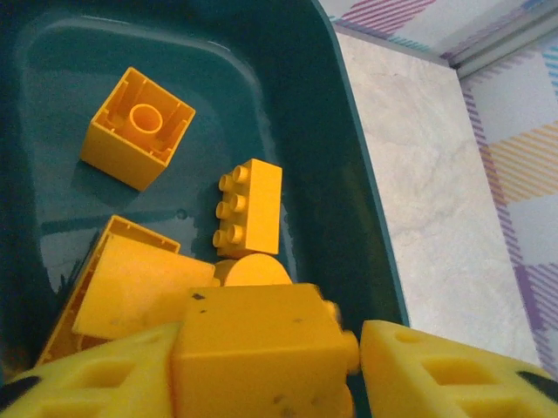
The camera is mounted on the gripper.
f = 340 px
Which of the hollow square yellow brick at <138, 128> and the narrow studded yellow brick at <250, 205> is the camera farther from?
narrow studded yellow brick
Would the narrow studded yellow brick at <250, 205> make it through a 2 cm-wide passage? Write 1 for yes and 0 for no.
0
